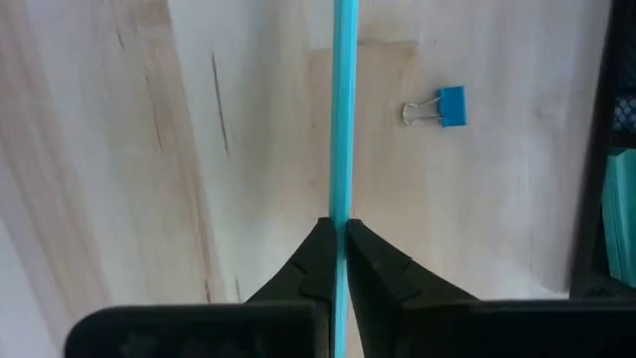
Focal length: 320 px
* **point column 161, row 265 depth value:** 12.8 cm
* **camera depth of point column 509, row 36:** 12.8 cm
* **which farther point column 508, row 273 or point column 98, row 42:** Point column 508, row 273
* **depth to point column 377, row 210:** 13.6 cm
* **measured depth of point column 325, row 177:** 12.9 cm
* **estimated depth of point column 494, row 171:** 14.0 cm
